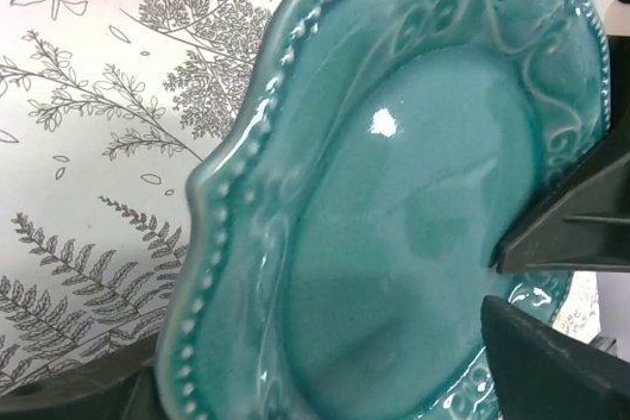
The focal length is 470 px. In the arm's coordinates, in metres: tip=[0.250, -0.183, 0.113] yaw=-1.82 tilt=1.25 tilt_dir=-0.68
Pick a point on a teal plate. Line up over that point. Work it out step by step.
Teal plate: pixel (426, 89)
Going straight down, the gripper lands at: (363, 304)
Gap right in the image ~ -0.010 m (as if seen from straight overhead; perspective puts the point's pixel right of the landing spot)
Gap up in the image ~ 0.059 m
Image right, in the arm's axes = (cos(yaw), sin(yaw)) = (cos(-1.82), sin(-1.82)) = (-0.247, -0.969)
Image up, in the arm's axes = (-sin(yaw), cos(yaw)) = (0.969, -0.247)
Move = gap right * image right + gap up * image up = -0.010 * (-0.247, -0.969) + 0.059 * (0.969, -0.247) = (0.060, -0.005) m
Goal = tip + move = (0.250, -0.183) + (0.060, -0.005) = (0.310, -0.188) m
Length of the move = sqrt(0.060**2 + (-0.005)**2) = 0.060 m
Lined up before the move (within 0.02 m)? 0.060 >= 0.02, so no
